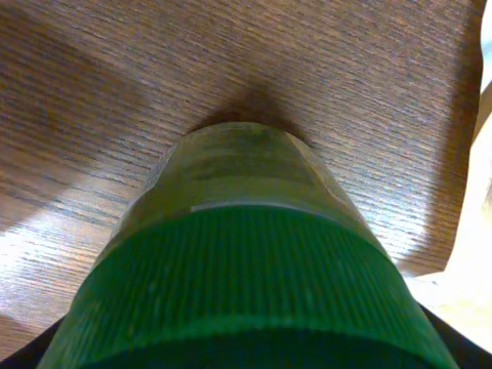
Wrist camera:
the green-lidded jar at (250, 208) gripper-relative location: 0.001 m to the left / 0.041 m up / 0.017 m back
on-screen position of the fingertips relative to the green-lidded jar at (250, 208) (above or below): below
